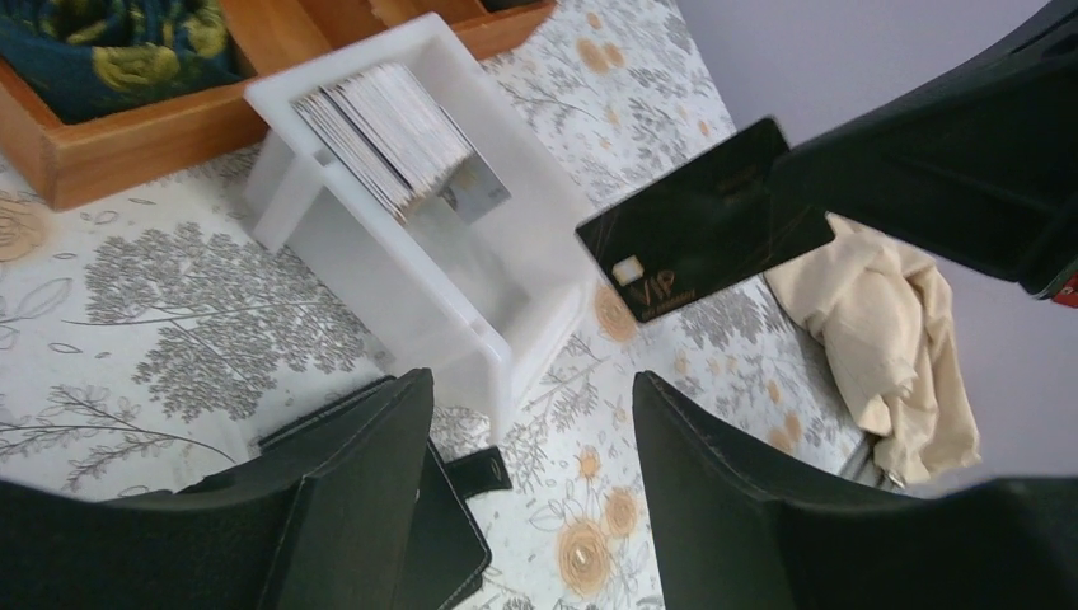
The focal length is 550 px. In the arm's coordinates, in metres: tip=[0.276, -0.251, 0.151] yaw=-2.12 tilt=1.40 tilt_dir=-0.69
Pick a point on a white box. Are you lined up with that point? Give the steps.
White box: pixel (488, 355)
Spot straight below the gripper: (340, 463)
Error right in the image ≈ 0.027 m
Error up in the image ≈ 0.036 m
Image right, in the arm's axes = (cos(yaw), sin(yaw)) = (cos(-2.12), sin(-2.12)) = (-0.522, -0.853)
Image up, in the arm's axes = (-sin(yaw), cos(yaw)) = (0.853, -0.522)
Move = error right · image right + error up · image up = 0.027 · (-0.522, -0.853) + 0.036 · (0.853, -0.522) = (0.017, -0.042) m
Goal = tip + move = (0.276, -0.251) + (0.017, -0.042) = (0.293, -0.293) m
Distance to move = √(0.017² + (-0.042)²) = 0.045 m
Lined up (within 0.02 m)? 0.045 ≥ 0.02, so no
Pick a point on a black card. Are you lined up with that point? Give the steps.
Black card: pixel (702, 231)
Spot straight below the gripper: (340, 463)
Error right in the image ≈ 0.069 m
Error up in the image ≈ 0.071 m
Image right, in the arm's axes = (cos(yaw), sin(yaw)) = (cos(-2.12), sin(-2.12)) = (-0.522, -0.853)
Image up, in the arm's axes = (-sin(yaw), cos(yaw)) = (0.853, -0.522)
Move = error right · image right + error up · image up = 0.069 · (-0.522, -0.853) + 0.071 · (0.853, -0.522) = (0.025, -0.096) m
Goal = tip + move = (0.276, -0.251) + (0.025, -0.096) = (0.301, -0.347) m
Distance to move = √(0.025² + (-0.096)²) = 0.099 m
Lined up (within 0.02 m)? 0.099 ≥ 0.02, so no
